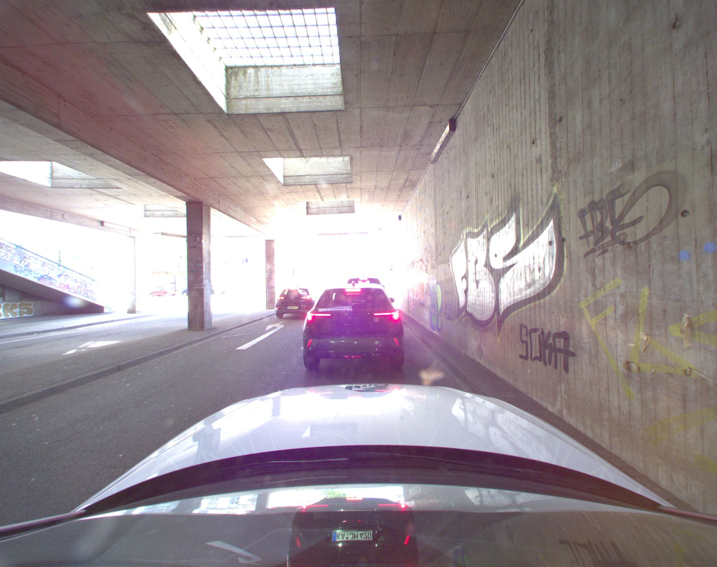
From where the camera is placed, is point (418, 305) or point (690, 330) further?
point (418, 305)

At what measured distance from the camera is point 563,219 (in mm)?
2720

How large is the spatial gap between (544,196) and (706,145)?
1409mm

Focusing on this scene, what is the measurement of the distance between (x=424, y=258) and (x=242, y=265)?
150 feet

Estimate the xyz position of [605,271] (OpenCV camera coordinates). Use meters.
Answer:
(2.05, -0.09, 2.27)

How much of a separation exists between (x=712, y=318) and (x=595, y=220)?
42.3 inches

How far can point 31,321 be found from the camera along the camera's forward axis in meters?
12.1

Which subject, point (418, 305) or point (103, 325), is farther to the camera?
point (103, 325)

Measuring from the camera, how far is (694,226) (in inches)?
65.3

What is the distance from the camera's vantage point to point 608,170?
7.29 feet

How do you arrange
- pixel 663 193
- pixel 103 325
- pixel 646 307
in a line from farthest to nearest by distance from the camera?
pixel 103 325 > pixel 646 307 > pixel 663 193

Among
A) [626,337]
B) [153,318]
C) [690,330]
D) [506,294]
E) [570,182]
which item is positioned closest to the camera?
[690,330]

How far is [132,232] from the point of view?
1553 centimetres

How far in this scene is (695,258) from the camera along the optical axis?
1.66 meters

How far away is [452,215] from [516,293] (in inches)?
114

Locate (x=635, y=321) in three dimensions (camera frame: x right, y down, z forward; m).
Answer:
(2.05, 0.29, 2.02)

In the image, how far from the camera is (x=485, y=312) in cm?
448

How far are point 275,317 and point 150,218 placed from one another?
26.0 feet

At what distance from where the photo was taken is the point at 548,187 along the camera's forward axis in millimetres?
2923

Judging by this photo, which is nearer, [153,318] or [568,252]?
[568,252]

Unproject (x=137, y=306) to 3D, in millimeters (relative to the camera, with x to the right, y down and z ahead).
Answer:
(-13270, 1425, 15751)

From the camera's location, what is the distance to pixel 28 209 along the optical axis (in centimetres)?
1069

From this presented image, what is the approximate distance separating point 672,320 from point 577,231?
1.04m
